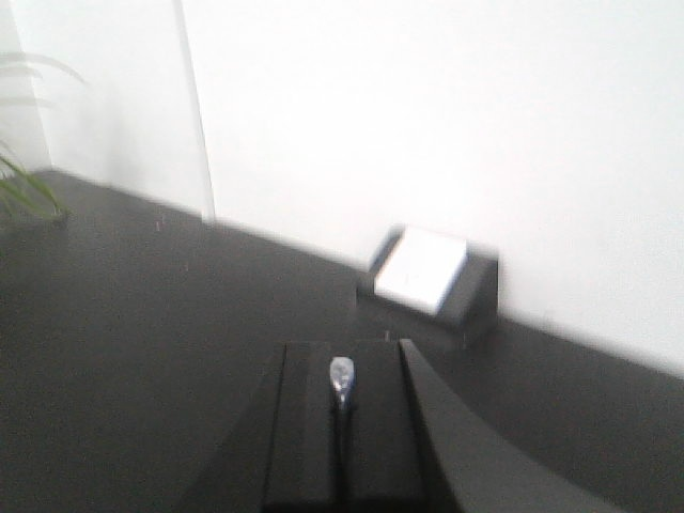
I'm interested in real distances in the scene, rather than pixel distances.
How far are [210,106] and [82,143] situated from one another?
1.822ft

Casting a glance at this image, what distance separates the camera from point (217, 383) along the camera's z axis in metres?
0.520

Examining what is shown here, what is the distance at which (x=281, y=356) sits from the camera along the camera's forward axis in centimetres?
11.2

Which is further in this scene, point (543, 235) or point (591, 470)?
point (543, 235)

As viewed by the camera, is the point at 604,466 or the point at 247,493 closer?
the point at 247,493

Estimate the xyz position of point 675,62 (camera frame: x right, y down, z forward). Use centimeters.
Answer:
(27.5, -14.6, 43.5)

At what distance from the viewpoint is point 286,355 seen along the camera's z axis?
11.2 cm

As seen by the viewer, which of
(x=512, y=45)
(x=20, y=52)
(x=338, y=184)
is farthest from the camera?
(x=20, y=52)

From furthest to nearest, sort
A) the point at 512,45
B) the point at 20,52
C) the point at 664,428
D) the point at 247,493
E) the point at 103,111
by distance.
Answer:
the point at 20,52
the point at 103,111
the point at 512,45
the point at 664,428
the point at 247,493

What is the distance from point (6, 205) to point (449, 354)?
38.55 inches

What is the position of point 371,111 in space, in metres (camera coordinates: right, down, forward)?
(0.038, -0.162, 0.661)

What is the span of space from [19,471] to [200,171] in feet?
2.049

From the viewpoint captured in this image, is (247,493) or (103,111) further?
(103,111)

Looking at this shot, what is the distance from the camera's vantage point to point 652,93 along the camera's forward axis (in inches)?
17.87

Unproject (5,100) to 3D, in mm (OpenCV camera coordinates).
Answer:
(-807, -337, 1277)

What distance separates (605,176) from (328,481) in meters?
0.502

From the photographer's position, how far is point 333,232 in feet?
2.545

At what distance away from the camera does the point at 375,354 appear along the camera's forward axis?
0.363 feet

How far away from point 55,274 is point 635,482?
29.49 inches

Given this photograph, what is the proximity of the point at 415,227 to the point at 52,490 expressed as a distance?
18.18 inches

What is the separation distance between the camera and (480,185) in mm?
592

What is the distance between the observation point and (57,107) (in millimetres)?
1300

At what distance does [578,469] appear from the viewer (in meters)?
0.406
